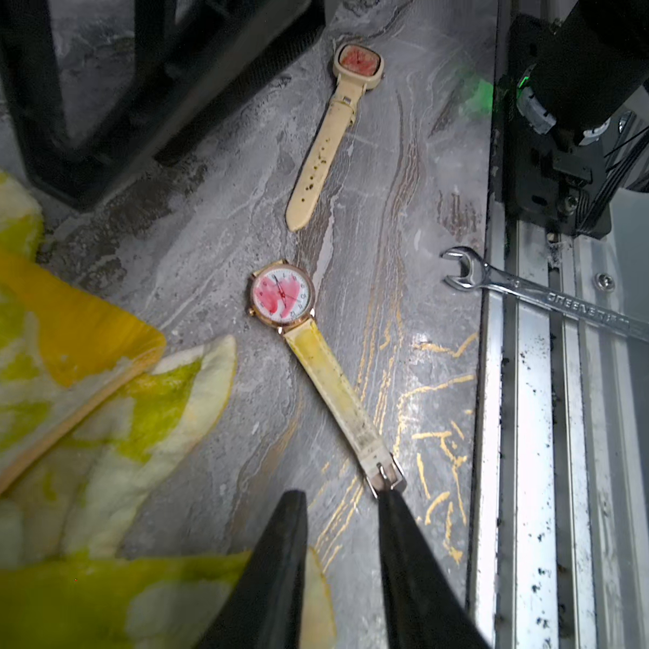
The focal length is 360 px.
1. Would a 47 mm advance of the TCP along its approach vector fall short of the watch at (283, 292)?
yes
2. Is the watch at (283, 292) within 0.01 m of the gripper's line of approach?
no
